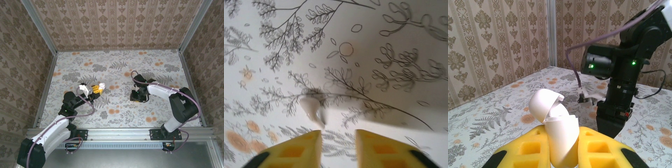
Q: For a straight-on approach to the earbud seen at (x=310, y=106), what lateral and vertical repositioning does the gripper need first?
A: Just 22 mm left and 7 mm up.
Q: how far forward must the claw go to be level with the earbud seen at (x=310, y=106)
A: Roughly 24 mm ahead of the tips.
